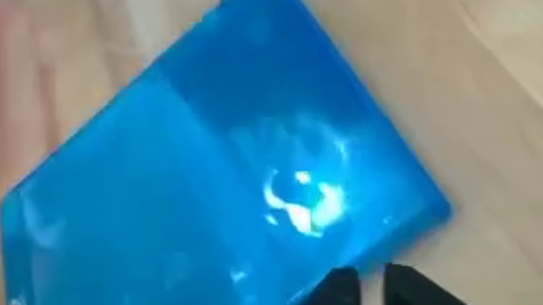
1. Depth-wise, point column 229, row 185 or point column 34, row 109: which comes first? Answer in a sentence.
Of point column 229, row 185 and point column 34, row 109, the lower depth value goes to point column 229, row 185.
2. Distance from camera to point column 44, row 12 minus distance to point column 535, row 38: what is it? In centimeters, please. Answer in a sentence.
Relative to point column 535, row 38, point column 44, row 12 is further back by 20.1 centimetres.
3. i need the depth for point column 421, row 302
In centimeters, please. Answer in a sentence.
In this image, the depth of point column 421, row 302 is roughly 8.3 centimetres.
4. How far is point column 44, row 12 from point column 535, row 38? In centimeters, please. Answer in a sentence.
A string stretched from point column 44, row 12 to point column 535, row 38 would measure 30.2 centimetres.
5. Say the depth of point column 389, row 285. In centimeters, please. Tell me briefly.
Point column 389, row 285 is at a depth of 9.6 centimetres.
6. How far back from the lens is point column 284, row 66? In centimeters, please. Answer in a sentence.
The range from the camera to point column 284, row 66 is 21.3 centimetres.
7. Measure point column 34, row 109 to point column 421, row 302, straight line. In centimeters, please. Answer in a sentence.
The vector from point column 34, row 109 to point column 421, row 302 has a length of 28.2 centimetres.
